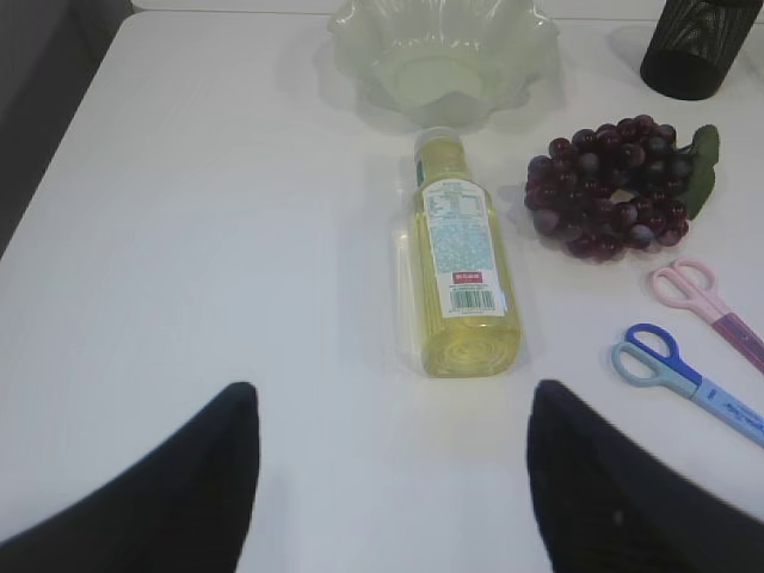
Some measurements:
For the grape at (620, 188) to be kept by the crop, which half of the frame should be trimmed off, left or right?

left

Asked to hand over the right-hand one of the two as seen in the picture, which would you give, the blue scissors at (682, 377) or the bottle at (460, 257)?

the blue scissors

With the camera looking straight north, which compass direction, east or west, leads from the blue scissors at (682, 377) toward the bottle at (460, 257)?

west

